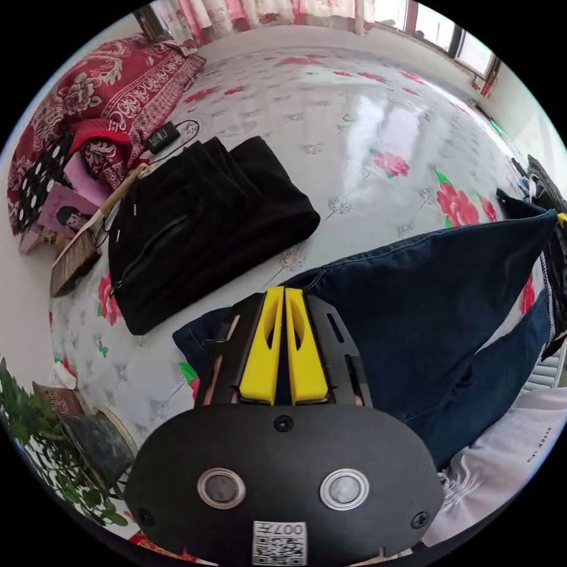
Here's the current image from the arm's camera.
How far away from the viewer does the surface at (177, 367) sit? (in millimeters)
I'd say 247mm.
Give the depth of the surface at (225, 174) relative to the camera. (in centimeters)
The camera is 24.0cm from the surface at (225, 174).
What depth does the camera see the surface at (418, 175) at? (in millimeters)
Looks like 272mm.
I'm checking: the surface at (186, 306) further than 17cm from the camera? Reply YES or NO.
YES
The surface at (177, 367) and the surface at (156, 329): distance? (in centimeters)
That's roughly 7.9cm.
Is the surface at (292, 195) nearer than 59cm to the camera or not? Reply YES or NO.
YES
